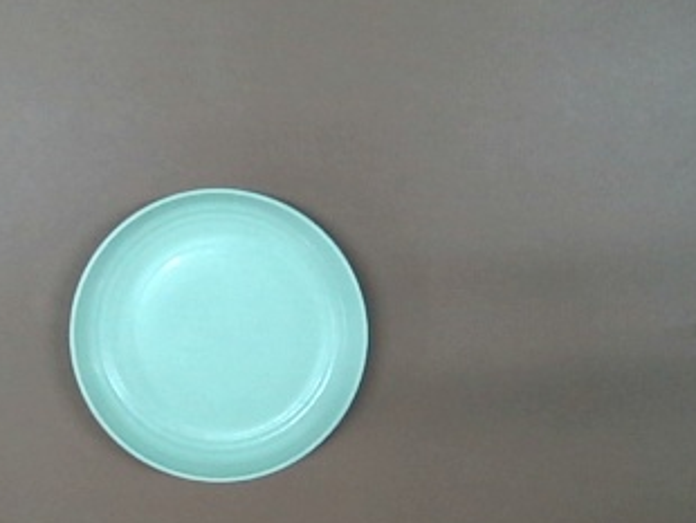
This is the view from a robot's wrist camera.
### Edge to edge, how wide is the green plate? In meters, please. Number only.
0.203

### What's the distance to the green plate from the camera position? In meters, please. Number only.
0.607

